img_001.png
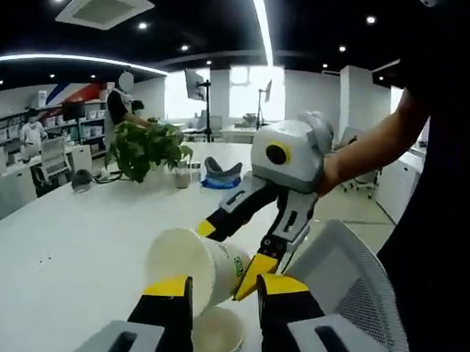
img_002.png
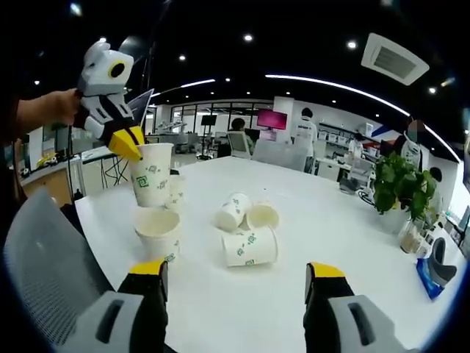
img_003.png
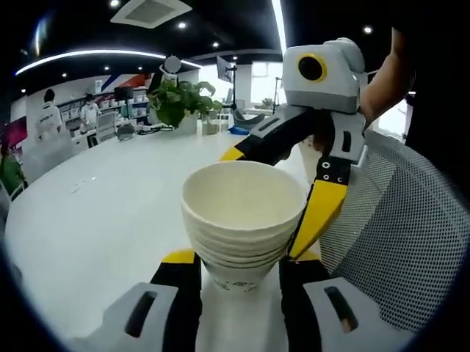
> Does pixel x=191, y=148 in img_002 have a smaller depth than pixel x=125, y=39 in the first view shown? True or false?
false
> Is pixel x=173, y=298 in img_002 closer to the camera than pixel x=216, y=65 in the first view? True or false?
true
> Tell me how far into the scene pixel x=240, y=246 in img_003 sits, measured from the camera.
0.06 meters
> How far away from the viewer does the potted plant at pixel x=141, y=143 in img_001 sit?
0.72 meters
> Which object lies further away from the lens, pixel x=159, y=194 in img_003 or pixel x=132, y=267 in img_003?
pixel x=159, y=194 in img_003
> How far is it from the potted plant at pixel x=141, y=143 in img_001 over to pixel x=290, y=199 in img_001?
0.70 meters
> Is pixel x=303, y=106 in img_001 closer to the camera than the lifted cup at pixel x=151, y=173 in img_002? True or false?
false
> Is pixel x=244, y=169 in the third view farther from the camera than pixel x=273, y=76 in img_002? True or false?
false
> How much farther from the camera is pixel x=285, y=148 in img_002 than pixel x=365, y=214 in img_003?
1.01 meters
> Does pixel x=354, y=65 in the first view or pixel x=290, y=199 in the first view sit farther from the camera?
pixel x=354, y=65 in the first view
